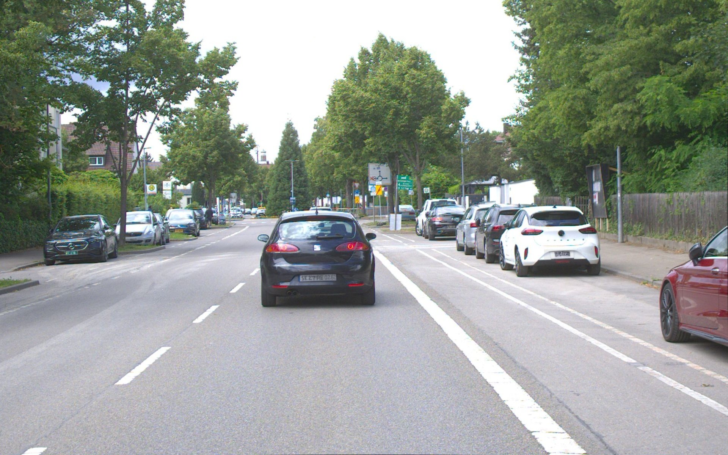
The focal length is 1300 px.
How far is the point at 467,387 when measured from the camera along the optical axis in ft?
36.2

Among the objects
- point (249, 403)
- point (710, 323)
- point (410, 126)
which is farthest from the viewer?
point (410, 126)

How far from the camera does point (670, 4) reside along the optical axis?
3482cm

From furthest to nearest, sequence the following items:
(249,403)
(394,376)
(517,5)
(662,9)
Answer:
(517,5) > (662,9) > (394,376) > (249,403)

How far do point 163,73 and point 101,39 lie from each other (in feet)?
9.52

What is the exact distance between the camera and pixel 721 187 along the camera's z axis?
97.9 feet

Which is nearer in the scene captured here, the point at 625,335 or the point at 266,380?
the point at 266,380

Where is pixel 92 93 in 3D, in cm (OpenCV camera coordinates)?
(-970, -463, 4686)

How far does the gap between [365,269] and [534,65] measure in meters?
33.0

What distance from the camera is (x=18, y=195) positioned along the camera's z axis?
4919 cm

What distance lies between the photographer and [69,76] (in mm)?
47937

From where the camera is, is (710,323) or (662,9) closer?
(710,323)

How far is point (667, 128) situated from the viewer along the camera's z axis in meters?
34.4

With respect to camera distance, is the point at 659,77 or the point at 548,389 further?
the point at 659,77

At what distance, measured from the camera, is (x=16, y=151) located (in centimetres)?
4918

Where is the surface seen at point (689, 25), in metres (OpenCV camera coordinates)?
(8.68, -5.19, 34.43)

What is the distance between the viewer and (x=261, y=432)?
8.91m

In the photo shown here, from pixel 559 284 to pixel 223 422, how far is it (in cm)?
1609

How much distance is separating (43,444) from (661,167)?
28.8 m

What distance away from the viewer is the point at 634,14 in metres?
36.3

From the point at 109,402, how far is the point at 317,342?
451 centimetres

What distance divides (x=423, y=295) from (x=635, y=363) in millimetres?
9263

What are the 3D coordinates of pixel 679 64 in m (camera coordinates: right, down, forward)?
(8.39, -4.16, 34.29)
